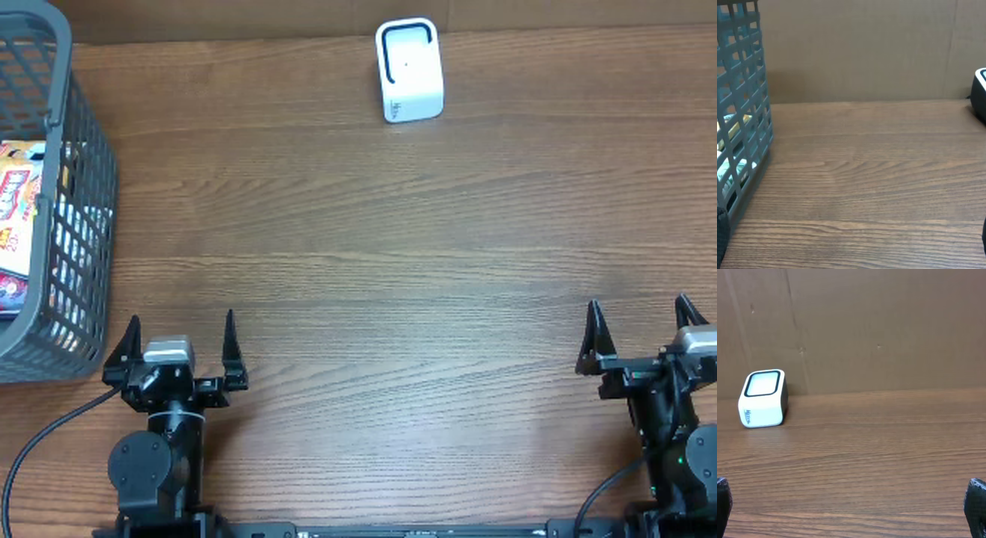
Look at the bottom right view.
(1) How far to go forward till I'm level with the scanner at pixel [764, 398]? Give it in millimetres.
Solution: 384 mm
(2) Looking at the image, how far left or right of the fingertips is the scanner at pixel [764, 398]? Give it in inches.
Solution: 6.7 in to the left
